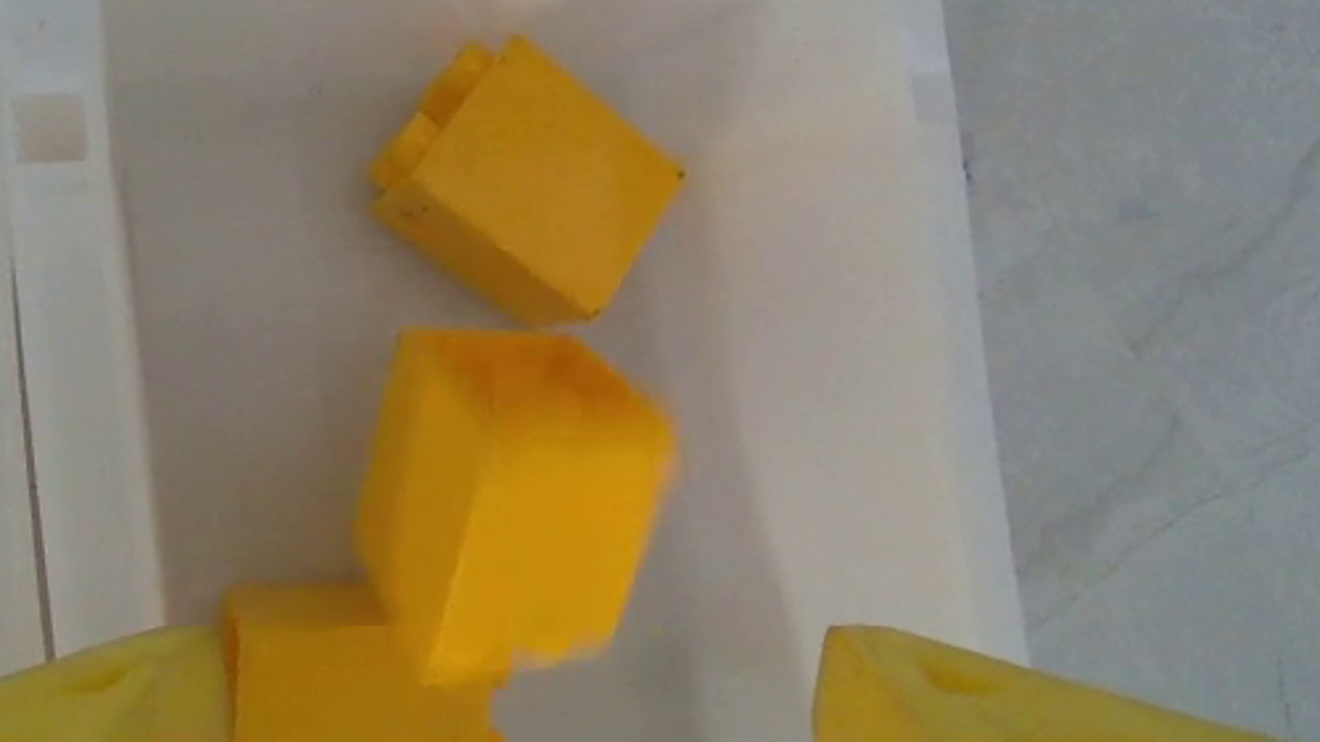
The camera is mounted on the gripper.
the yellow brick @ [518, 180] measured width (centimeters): 4.4
